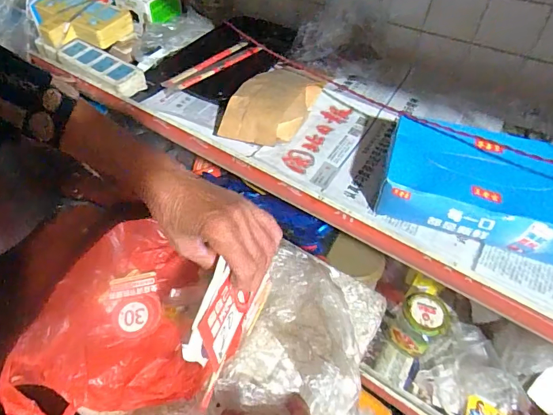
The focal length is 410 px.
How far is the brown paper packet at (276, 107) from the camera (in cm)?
55.6
